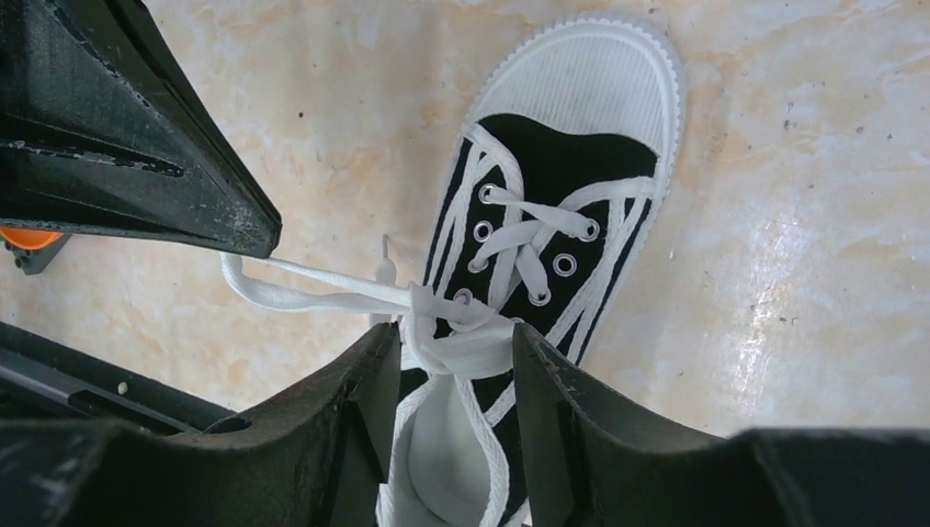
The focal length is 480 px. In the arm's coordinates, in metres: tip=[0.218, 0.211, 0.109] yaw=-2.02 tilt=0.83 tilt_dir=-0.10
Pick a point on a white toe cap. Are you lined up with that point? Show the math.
White toe cap: at (587, 77)
Going straight down, the gripper lands at: (471, 321)
Offset right in the image ≈ 0.033 m
Offset up in the image ≈ 0.088 m
Image right, in the arm's axes = (cos(yaw), sin(yaw)) = (cos(-2.02), sin(-2.02)) = (-0.434, -0.901)
Image up, in the arm's axes = (-sin(yaw), cos(yaw)) = (0.901, -0.434)
Move = offset right · image right + offset up · image up = 0.033 · (-0.434, -0.901) + 0.088 · (0.901, -0.434) = (0.065, -0.068) m
Goal = tip + move = (0.218, 0.211) + (0.065, -0.068) = (0.283, 0.143) m
Distance to move = √(0.065² + (-0.068)²) = 0.094 m
Lined up (within 0.02 m)? 0.094 ≥ 0.02, so no
